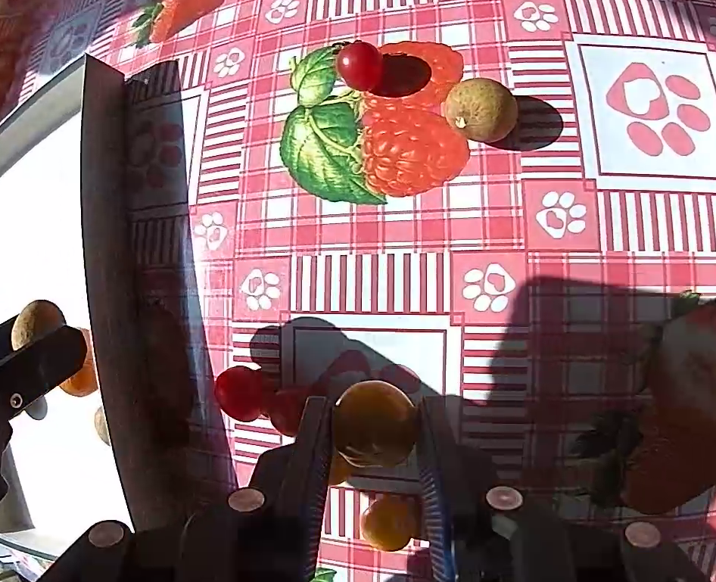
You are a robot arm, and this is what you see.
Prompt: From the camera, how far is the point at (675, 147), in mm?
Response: About 150 mm

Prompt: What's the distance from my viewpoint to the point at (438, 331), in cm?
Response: About 17.7 cm

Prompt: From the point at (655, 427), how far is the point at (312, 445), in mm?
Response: About 135 mm

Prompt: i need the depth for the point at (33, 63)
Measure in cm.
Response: About 29.6 cm

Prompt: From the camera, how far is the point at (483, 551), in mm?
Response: About 68 mm

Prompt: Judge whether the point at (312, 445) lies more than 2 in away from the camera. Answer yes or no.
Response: Yes

